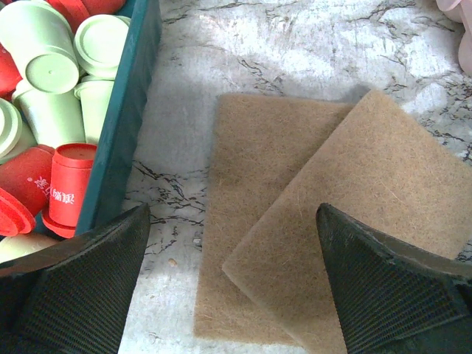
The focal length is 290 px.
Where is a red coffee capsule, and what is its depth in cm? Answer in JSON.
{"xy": [25, 176], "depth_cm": 13.4}
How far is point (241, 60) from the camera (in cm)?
20.6
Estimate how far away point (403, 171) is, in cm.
17.2
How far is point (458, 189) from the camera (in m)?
0.17
